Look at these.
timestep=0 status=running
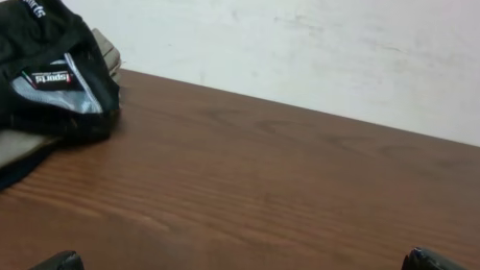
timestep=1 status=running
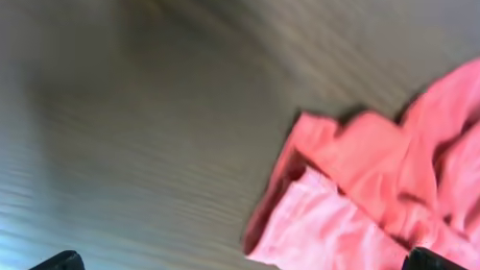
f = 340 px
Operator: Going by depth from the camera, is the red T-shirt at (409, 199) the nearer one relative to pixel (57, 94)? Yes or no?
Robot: no
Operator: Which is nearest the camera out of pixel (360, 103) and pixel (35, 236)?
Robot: pixel (35, 236)
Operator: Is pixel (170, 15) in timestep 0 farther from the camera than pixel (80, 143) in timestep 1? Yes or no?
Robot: yes
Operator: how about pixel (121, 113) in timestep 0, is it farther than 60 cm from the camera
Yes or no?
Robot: no
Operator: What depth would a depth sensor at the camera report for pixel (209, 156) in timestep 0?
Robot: ~43.0 cm
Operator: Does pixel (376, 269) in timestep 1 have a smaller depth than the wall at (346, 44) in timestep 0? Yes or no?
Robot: yes
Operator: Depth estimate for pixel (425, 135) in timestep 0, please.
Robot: ~63.7 cm
